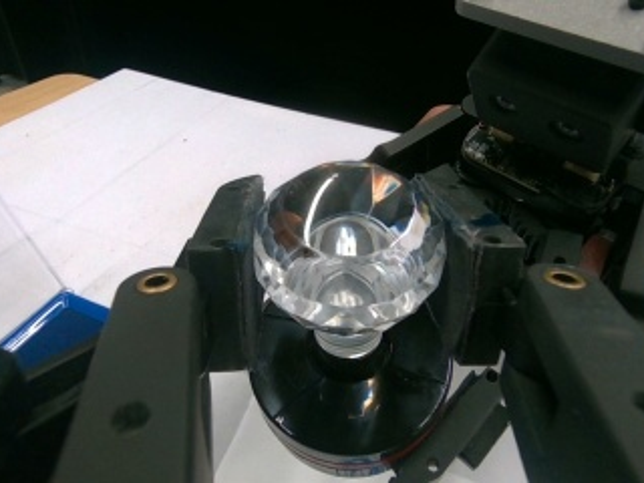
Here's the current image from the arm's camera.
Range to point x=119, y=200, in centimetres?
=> 34.9 centimetres
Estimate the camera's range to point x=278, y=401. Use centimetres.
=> 10.5 centimetres
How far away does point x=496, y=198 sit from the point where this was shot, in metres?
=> 0.146 metres
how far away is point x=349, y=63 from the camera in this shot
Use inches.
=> 31.6 inches
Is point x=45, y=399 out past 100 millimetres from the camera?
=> no
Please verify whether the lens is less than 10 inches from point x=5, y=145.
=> no
